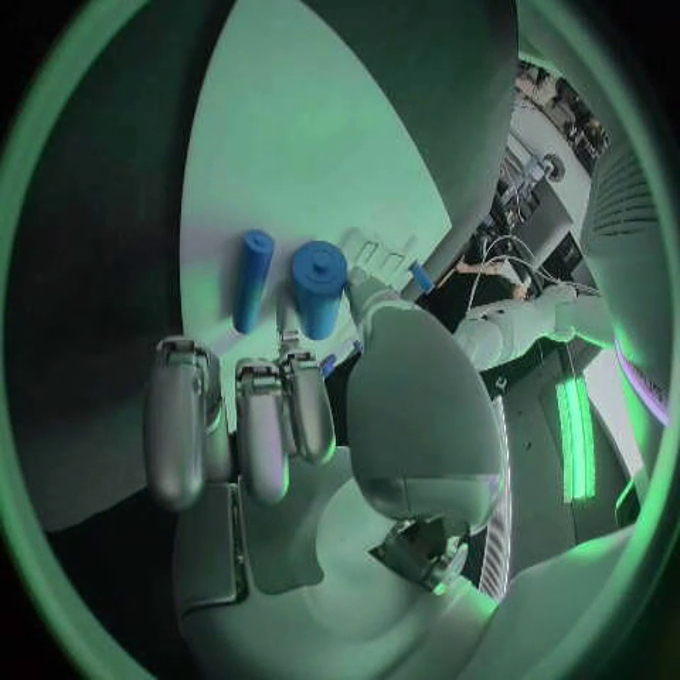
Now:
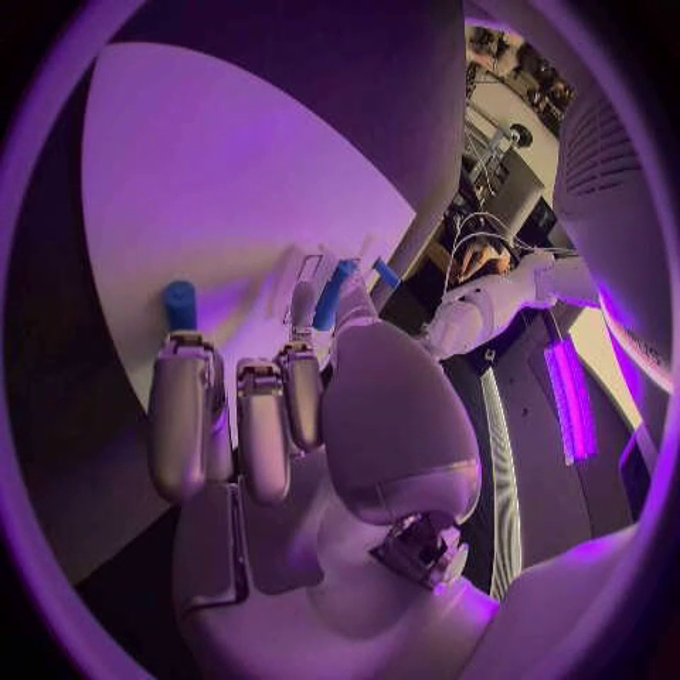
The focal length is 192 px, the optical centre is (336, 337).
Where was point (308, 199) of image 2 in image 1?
[374, 187]
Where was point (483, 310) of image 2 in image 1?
[504, 332]
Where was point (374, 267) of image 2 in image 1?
[410, 268]
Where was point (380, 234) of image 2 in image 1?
[420, 238]
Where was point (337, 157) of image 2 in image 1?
[403, 156]
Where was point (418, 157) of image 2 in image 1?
[463, 172]
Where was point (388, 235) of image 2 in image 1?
[426, 241]
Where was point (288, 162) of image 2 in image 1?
[367, 148]
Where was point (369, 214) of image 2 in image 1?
[415, 216]
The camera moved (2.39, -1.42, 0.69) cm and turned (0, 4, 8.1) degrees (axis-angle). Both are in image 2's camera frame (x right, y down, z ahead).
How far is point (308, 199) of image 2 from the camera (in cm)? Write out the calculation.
Same point in image 1: (374, 187)
Lens distortion: too large to triangulate
Depth by eye ≈ 10.7 cm
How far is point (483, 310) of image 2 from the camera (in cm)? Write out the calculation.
Same point in image 1: (504, 332)
Lens distortion: too large to triangulate
Depth by eye ≈ 32.3 cm
